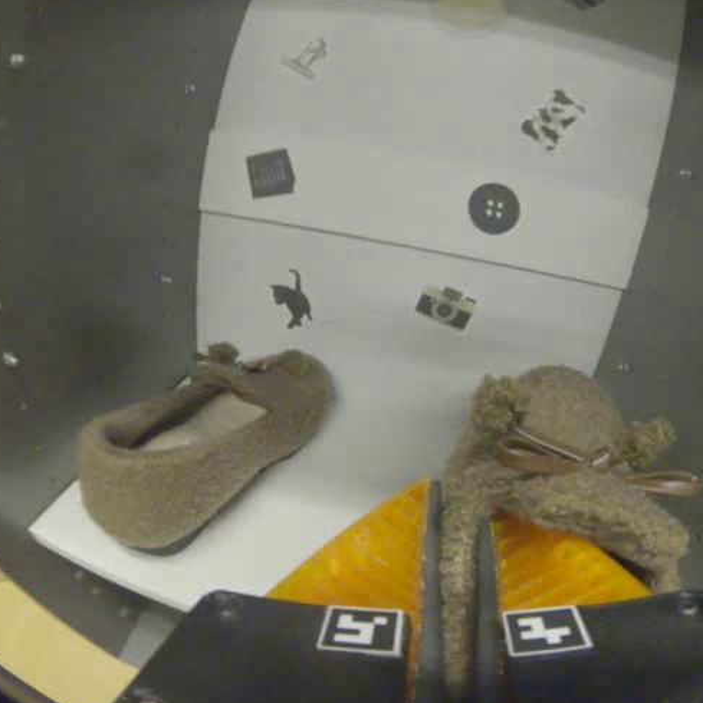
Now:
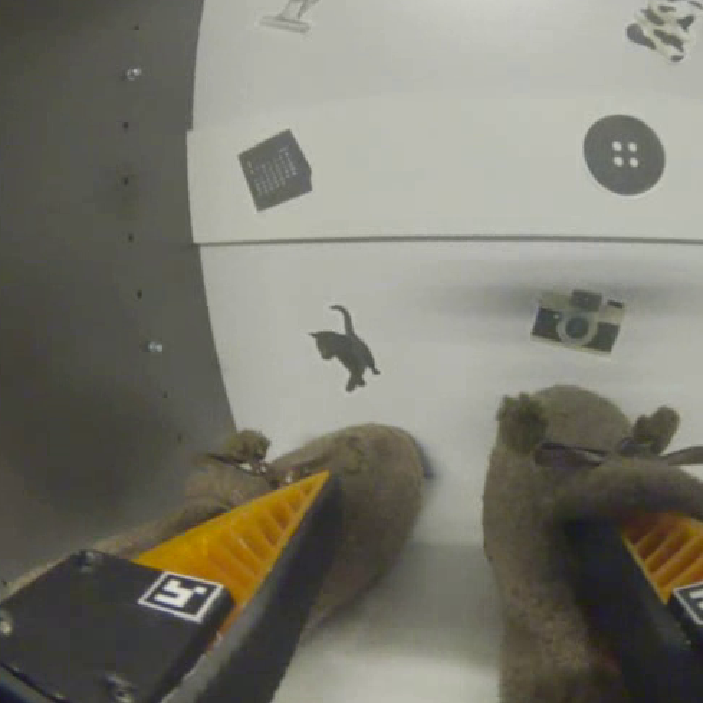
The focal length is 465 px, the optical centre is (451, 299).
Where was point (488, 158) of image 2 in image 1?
[407, 195]
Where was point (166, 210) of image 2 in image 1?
[188, 187]
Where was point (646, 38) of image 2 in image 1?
[533, 131]
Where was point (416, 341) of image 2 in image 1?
[340, 302]
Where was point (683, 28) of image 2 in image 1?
[563, 126]
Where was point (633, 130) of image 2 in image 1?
[503, 194]
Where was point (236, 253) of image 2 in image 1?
[227, 222]
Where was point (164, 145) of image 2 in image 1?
[196, 141]
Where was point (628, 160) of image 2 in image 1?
[496, 213]
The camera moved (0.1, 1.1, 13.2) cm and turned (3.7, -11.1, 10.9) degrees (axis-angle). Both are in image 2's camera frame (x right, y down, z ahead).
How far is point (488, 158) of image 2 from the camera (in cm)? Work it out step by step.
In image 1: (407, 195)
Lens distortion: too large to triangulate
Estimated depth ≈ 20.9 cm
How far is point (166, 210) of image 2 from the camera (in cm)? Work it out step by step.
In image 1: (188, 187)
Lens distortion: too large to triangulate
Estimated depth ≈ 20.8 cm
